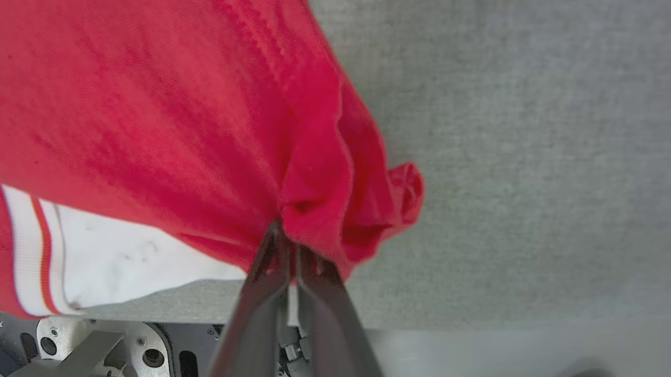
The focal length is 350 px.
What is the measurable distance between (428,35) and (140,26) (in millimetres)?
78

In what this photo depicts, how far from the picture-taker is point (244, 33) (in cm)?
9.3

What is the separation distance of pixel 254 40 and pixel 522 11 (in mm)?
72

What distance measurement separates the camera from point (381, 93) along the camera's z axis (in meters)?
0.103

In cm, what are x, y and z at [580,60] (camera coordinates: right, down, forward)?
(6.7, -3.5, 10.5)

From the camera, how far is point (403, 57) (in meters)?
0.101

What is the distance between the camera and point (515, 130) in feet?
0.352

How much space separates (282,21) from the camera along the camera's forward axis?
0.093 m

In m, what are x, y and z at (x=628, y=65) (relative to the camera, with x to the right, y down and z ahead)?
(0.078, -0.033, 0.102)

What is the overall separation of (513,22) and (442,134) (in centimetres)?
3.3

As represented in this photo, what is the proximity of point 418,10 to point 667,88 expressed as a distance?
7.1 centimetres

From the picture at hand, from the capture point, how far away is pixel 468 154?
109mm

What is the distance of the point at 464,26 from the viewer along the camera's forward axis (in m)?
0.099

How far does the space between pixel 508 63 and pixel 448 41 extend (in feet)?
0.058

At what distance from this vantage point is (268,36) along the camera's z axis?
0.308 ft

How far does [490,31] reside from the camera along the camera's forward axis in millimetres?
100

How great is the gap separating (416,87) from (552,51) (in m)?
0.037

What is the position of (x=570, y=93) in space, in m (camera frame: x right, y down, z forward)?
(0.066, -0.027, 0.107)
